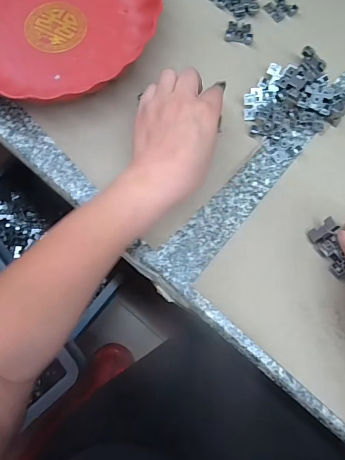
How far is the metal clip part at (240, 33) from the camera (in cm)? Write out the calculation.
Edges: (225, 31), (253, 36)
True size ≈ 3.4 cm
Apparent size = sqrt((253 - 225)^2 + (36 - 31)^2) = 28 px
Focal length ≈ 360 px
Depth = focal length * true size / apparent size = 360 * 3.4 / 28 = 43.7 cm
